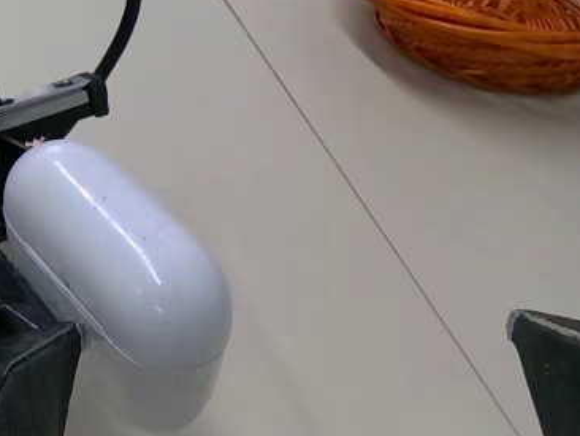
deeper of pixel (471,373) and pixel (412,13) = Pixel (412,13).
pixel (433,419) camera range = 10.9 in.
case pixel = (121,283)
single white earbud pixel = Not visible.
